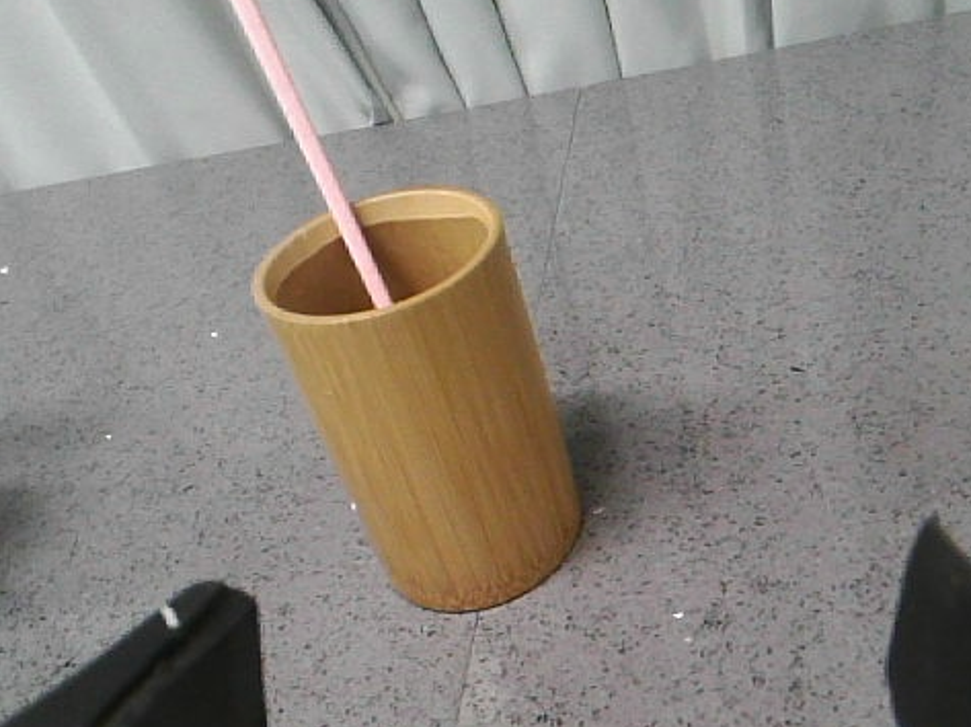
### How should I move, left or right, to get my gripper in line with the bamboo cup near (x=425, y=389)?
left

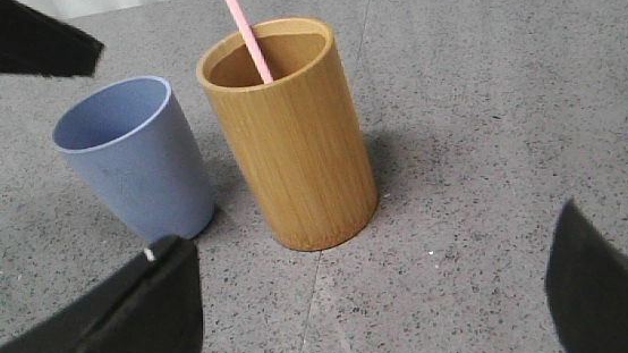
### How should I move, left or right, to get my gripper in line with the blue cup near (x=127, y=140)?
left

